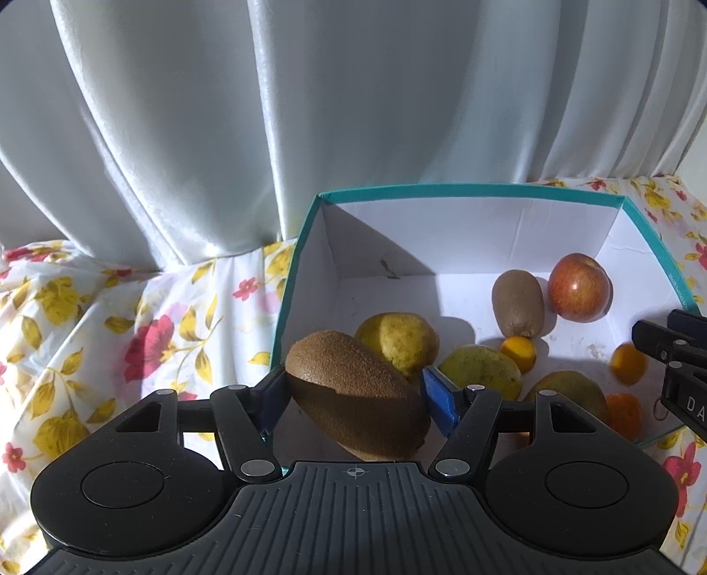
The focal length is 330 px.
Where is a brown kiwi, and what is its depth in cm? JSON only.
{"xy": [349, 392], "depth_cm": 11.8}
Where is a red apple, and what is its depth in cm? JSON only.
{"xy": [578, 284], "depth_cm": 23.0}
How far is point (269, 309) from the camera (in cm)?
31.6
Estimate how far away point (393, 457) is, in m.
0.118
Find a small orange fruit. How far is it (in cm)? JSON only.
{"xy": [519, 348], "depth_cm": 22.8}
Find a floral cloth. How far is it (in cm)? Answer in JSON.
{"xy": [92, 336], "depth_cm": 27.2}
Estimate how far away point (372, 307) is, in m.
0.302
